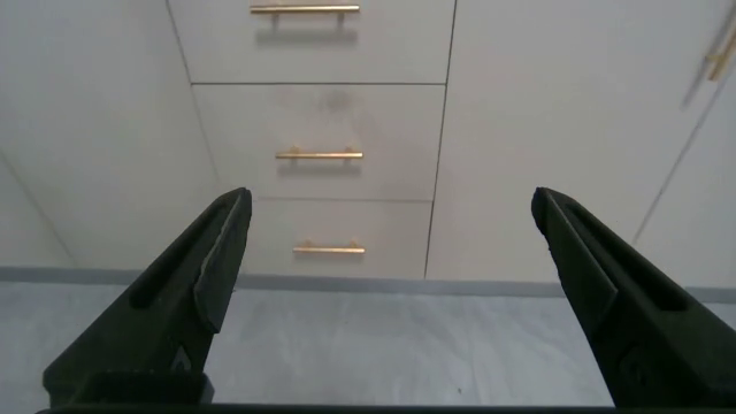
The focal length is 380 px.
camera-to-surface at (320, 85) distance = 24.5 inches
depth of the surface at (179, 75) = 24.1 inches
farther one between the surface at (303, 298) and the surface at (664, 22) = The surface at (303, 298)
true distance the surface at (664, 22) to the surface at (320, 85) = 20.9 inches
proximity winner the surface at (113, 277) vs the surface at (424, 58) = The surface at (424, 58)
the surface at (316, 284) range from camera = 37.1 inches
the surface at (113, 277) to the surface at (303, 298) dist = 20.4 inches
